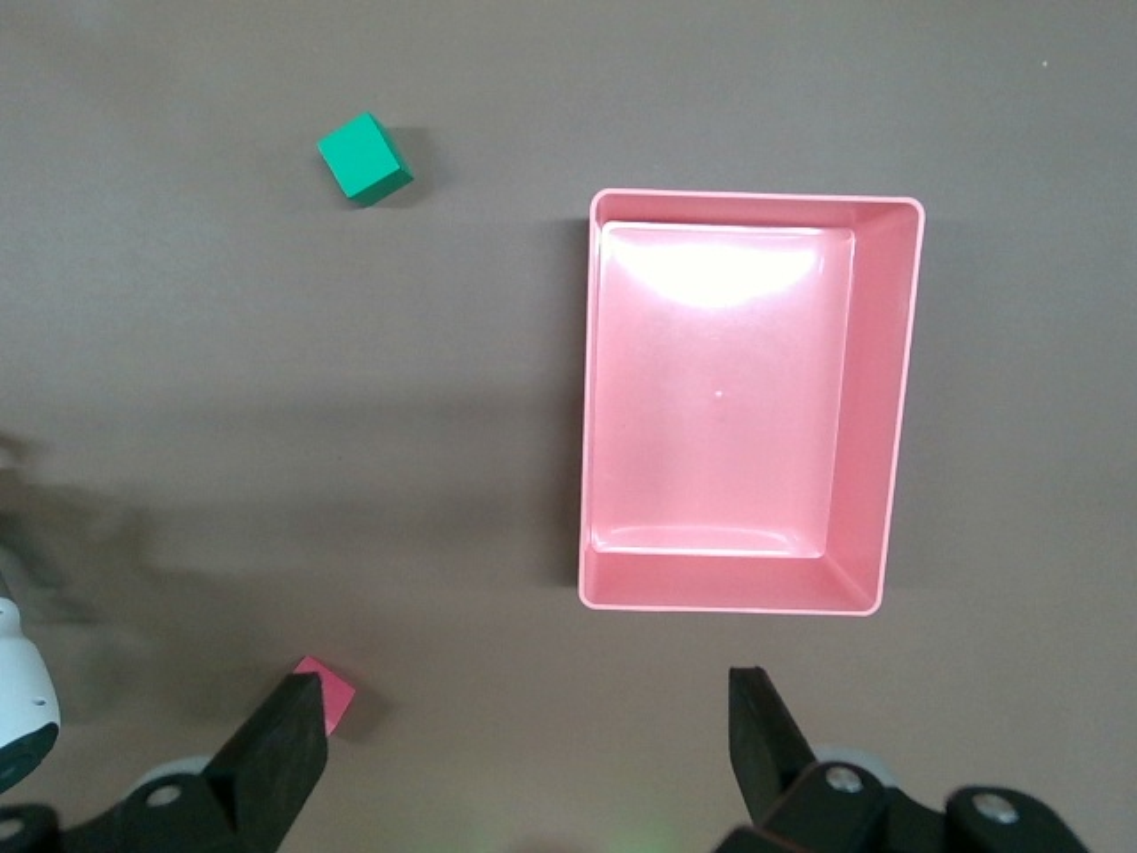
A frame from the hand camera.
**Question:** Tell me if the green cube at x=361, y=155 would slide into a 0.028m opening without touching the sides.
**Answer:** no

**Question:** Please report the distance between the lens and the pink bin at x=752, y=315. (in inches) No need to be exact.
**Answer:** approximately 24in

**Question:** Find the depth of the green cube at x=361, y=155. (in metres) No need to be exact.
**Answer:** approximately 0.54m

